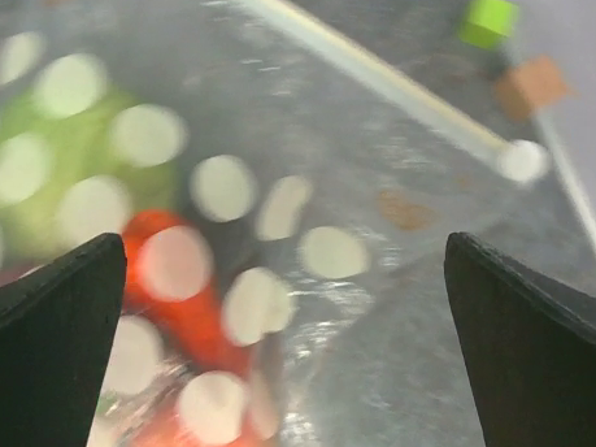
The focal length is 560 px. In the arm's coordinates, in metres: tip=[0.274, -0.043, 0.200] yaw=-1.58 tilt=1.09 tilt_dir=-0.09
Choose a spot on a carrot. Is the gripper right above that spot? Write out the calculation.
Carrot: pixel (191, 315)
Going straight down, the gripper lands at: (255, 261)
Offset right in the picture ≈ -0.026 m
Offset up in the picture ≈ -0.022 m
Picture right, in the arm's axes = (cos(yaw), sin(yaw)) = (cos(-1.58), sin(-1.58)) = (-0.009, -1.000)
Picture up, in the arm's axes = (-sin(yaw), cos(yaw)) = (1.000, -0.009)
Move = offset right · picture right + offset up · picture up = -0.026 · (-0.009, -1.000) + (-0.022) · (1.000, -0.009) = (-0.022, 0.026) m
Goal = tip + move = (0.274, -0.043) + (-0.022, 0.026) = (0.252, -0.017) m
Distance to move = √((-0.022)² + 0.026²) = 0.034 m
Lined up (within 0.02 m)? 0.034 ≥ 0.02, so no
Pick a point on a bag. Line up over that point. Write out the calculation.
Bag: pixel (366, 113)
Going straight down, the gripper lands at: (255, 261)
Offset right in the picture ≈ 0.049 m
Offset up in the picture ≈ 0.065 m
Picture right, in the arm's axes = (cos(yaw), sin(yaw)) = (cos(-1.58), sin(-1.58)) = (-0.009, -1.000)
Picture up, in the arm's axes = (-sin(yaw), cos(yaw)) = (1.000, -0.009)
Move = offset right · picture right + offset up · picture up = 0.049 · (-0.009, -1.000) + 0.065 · (1.000, -0.009) = (0.065, -0.050) m
Goal = tip + move = (0.274, -0.043) + (0.065, -0.050) = (0.339, -0.093) m
Distance to move = √(0.065² + (-0.050)²) = 0.082 m
Lined up before the move (within 0.02 m)? 0.082 ≥ 0.02, so no
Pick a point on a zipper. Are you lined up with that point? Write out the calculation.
Zipper: pixel (301, 22)
Going straight down, the gripper lands at: (255, 261)
Offset right in the picture ≈ 0.022 m
Offset up in the picture ≈ 0.113 m
Picture right, in the arm's axes = (cos(yaw), sin(yaw)) = (cos(-1.58), sin(-1.58)) = (-0.009, -1.000)
Picture up, in the arm's axes = (-sin(yaw), cos(yaw)) = (1.000, -0.009)
Move = offset right · picture right + offset up · picture up = 0.022 · (-0.009, -1.000) + 0.113 · (1.000, -0.009) = (0.113, -0.023) m
Goal = tip + move = (0.274, -0.043) + (0.113, -0.023) = (0.387, -0.066) m
Distance to move = √(0.113² + (-0.023)²) = 0.115 m
Lined up (within 0.02 m)? 0.115 ≥ 0.02, so no
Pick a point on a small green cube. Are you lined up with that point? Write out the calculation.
Small green cube: pixel (488, 18)
Going straight down, the gripper lands at: (255, 261)
Offset right in the picture ≈ 0.159 m
Offset up in the picture ≈ 0.160 m
Picture right, in the arm's axes = (cos(yaw), sin(yaw)) = (cos(-1.58), sin(-1.58)) = (-0.009, -1.000)
Picture up, in the arm's axes = (-sin(yaw), cos(yaw)) = (1.000, -0.009)
Move = offset right · picture right + offset up · picture up = 0.159 · (-0.009, -1.000) + 0.160 · (1.000, -0.009) = (0.159, -0.160) m
Goal = tip + move = (0.274, -0.043) + (0.159, -0.160) = (0.433, -0.203) m
Distance to move = √(0.159² + (-0.160)²) = 0.226 m
Lined up (within 0.02 m)? 0.226 ≥ 0.02, so no
